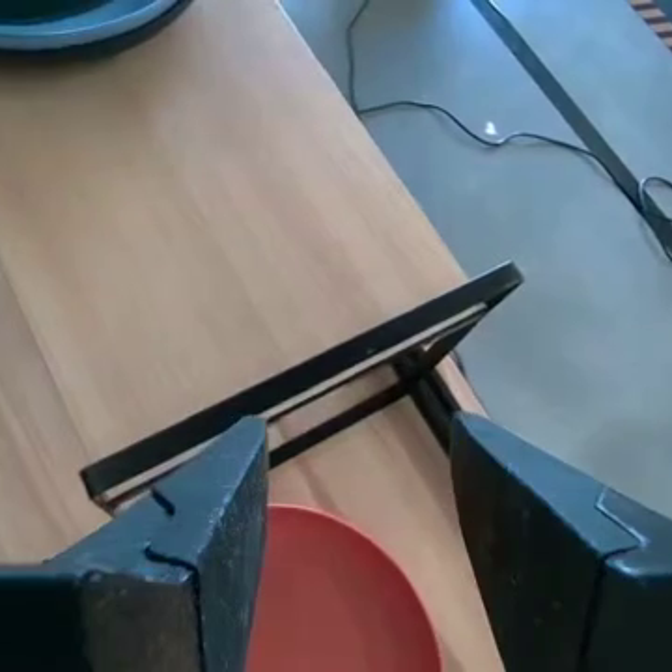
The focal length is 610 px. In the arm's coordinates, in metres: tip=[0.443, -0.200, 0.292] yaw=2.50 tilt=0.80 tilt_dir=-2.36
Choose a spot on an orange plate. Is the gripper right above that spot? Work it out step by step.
Orange plate: at (342, 622)
Where the gripper would land: (251, 562)
Error right in the image: about 0.057 m
Error up in the image: about -0.034 m
Image right, in the arm's axes = (cos(yaw), sin(yaw)) = (cos(2.50), sin(2.50)) = (-0.801, 0.598)
Image up, in the arm's axes = (-sin(yaw), cos(yaw)) = (-0.598, -0.801)
Move = error right * image right + error up * image up = 0.057 * (-0.801, 0.598) + (-0.034) * (-0.598, -0.801) = (-0.025, 0.061) m
Goal = tip + move = (0.443, -0.200) + (-0.025, 0.061) = (0.418, -0.139) m
Distance to move = sqrt((-0.025)^2 + 0.061^2) = 0.066 m
Lined up (within 0.02 m)? 0.066 >= 0.02, so no
